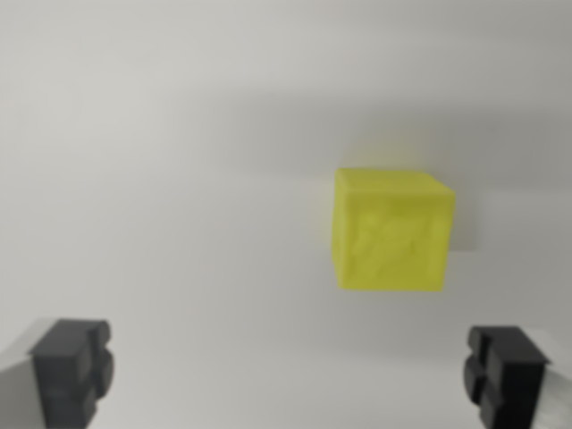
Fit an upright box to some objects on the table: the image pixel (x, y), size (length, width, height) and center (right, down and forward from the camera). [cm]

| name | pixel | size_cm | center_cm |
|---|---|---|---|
| yellow cube | [391, 229] | [5.7, 5.6, 5.1] | [5.5, 0.5, 25.5] |

